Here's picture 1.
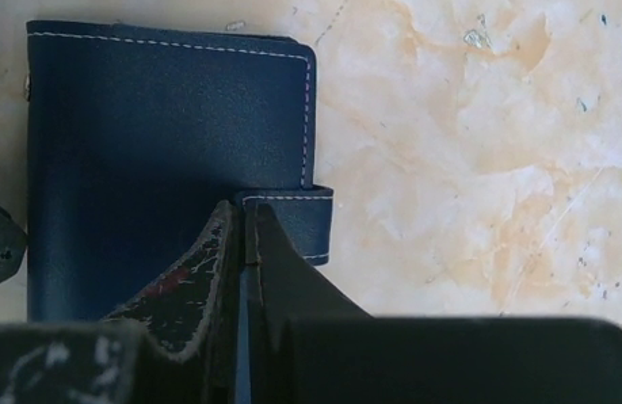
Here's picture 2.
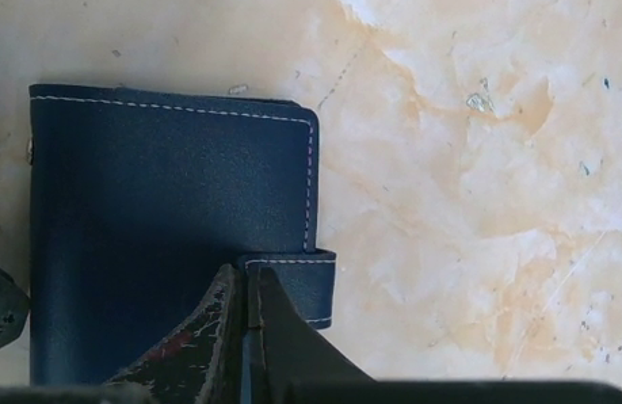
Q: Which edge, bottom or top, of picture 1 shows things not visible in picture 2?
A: bottom
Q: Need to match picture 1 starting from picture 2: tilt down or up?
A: down
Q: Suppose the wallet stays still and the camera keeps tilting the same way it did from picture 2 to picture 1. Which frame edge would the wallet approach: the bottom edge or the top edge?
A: the top edge
